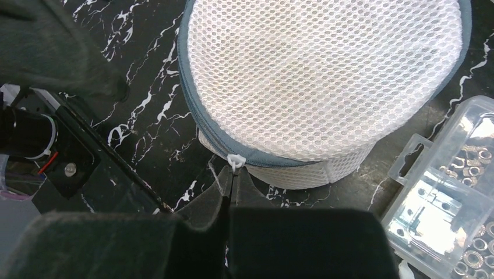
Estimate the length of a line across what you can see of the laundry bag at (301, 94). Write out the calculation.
Actual size ≈ 13.9 cm
Opposite edges: (184, 94), (434, 94)
Apparent size = 434 − 184 = 250 px
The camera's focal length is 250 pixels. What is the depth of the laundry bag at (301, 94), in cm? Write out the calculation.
Distance from the camera = focal length × actual size / apparent size = 250 × 13.9 / 250 = 13.9 cm
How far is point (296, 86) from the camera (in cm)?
14.6
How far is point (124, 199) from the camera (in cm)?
31.4
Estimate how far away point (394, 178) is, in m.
0.203
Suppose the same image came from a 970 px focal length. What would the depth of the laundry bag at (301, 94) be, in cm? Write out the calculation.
Distance from the camera = focal length × actual size / apparent size = 970 × 13.9 / 250 = 53.9 cm
